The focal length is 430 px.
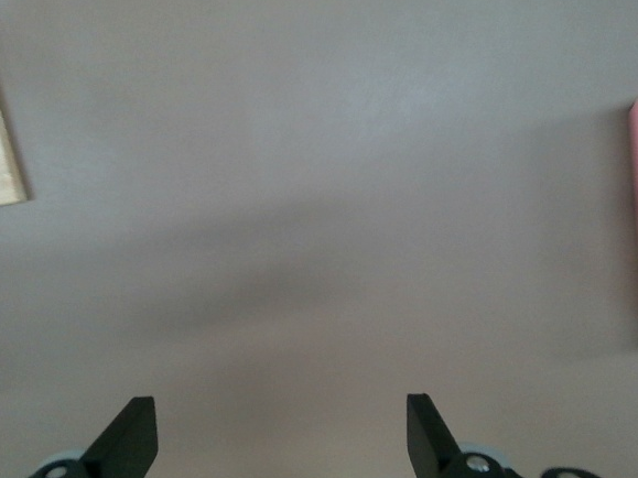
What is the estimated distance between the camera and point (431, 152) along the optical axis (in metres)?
0.551

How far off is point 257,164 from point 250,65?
124 mm

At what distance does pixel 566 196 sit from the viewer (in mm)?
556

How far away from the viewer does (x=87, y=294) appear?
2.005 ft

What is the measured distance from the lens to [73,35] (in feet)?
1.769

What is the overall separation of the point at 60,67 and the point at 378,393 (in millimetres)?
625

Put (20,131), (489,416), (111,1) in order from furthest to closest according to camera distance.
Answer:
(489,416)
(20,131)
(111,1)

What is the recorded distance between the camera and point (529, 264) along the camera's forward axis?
57.6cm

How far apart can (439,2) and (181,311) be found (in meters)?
0.527

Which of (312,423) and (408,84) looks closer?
(408,84)

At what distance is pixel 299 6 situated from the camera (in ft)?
1.712

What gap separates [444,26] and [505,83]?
102 mm

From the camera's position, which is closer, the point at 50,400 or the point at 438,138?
the point at 438,138

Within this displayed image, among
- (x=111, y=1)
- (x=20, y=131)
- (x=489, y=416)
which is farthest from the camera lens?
(x=489, y=416)

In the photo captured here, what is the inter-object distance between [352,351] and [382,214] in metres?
0.203

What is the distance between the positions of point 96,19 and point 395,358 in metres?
0.602

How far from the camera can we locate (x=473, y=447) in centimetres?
63.0

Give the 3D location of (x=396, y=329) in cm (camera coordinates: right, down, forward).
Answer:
(10.9, 12.9, 60.3)

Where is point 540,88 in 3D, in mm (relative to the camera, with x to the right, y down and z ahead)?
(273, -186, 530)

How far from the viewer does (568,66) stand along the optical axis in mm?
524

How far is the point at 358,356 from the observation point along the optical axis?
24.13 inches

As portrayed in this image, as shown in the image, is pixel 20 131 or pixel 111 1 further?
pixel 20 131

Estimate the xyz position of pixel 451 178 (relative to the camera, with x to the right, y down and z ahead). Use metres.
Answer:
(0.171, -0.078, 0.557)
